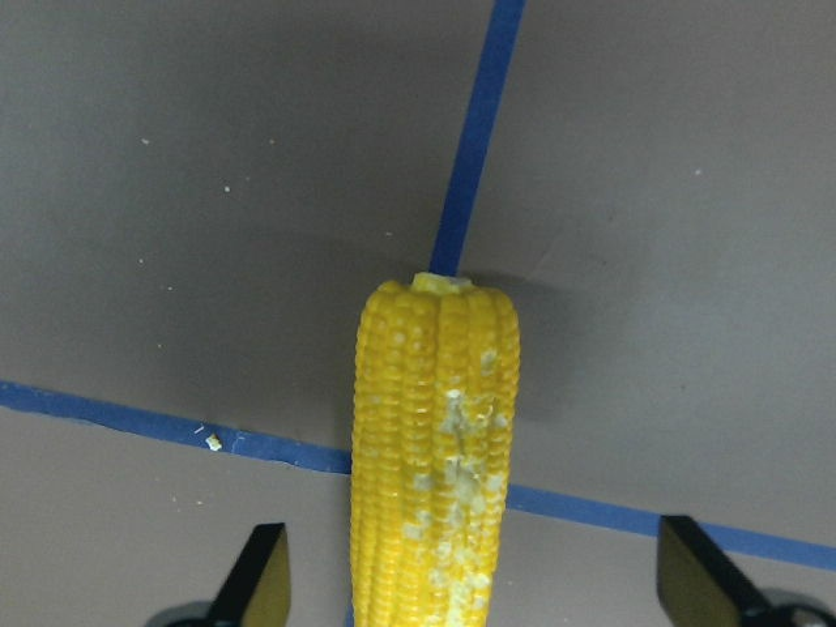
### Compute the left/right, up/down and forward/back components of the move to the yellow corn, in the hand frame.
Left by 0.7cm; up by 1.8cm; forward by 1.8cm

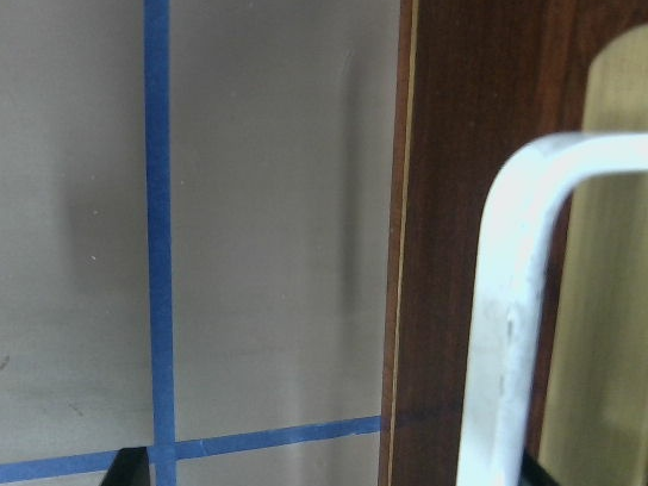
### Compute the left/right, up/down and forward/back components of the move to the handle at (505, 329), in the hand frame.
Right by 4.4cm; up by 4.3cm; back by 2.3cm

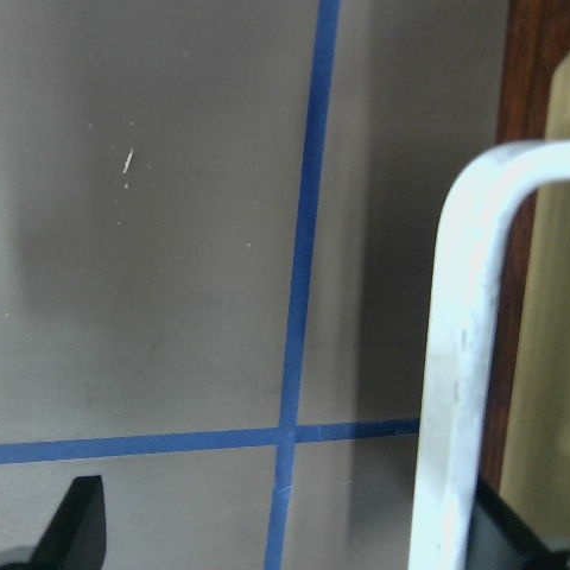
### Compute the left/right, up/down and forward/back components of the move to the white handle at (461, 356), in the hand frame.
Right by 4.7cm; up by 4.2cm; back by 1.6cm

